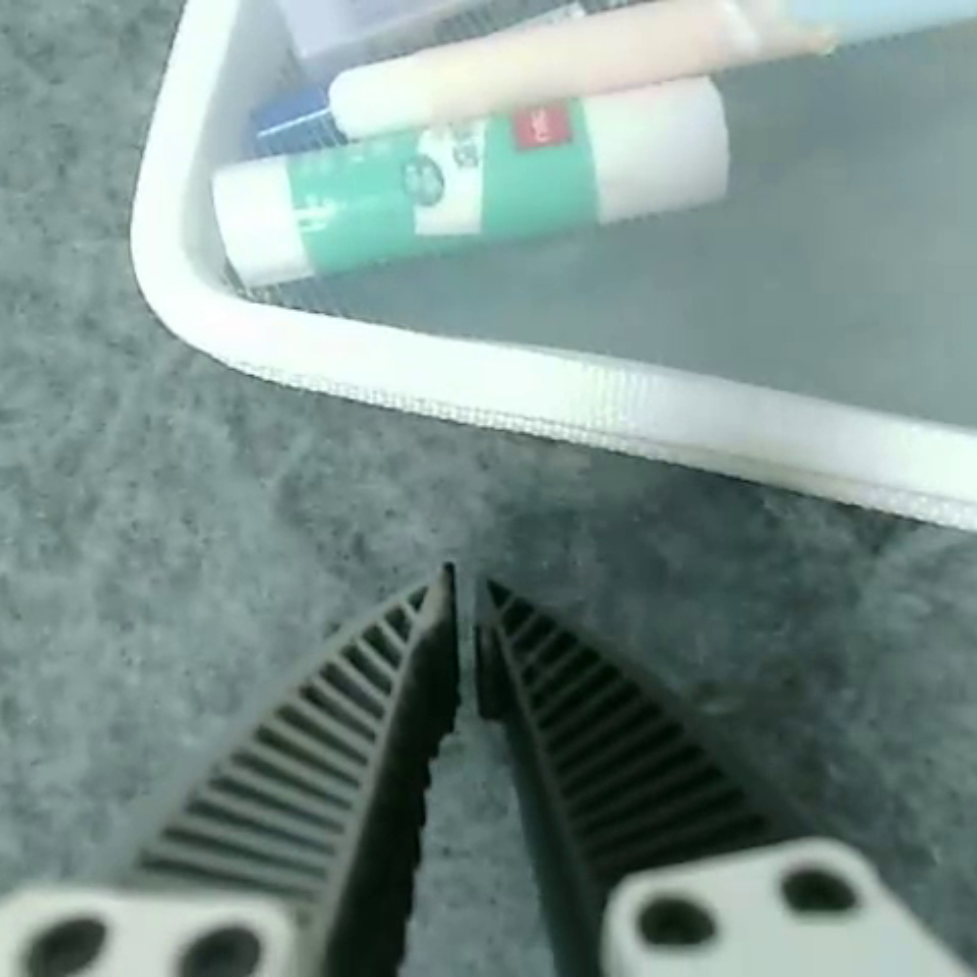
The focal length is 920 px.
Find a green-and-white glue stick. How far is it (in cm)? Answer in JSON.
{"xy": [642, 151], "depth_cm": 15.6}
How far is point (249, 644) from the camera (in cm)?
16.3
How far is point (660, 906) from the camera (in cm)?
7.5
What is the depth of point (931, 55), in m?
0.181
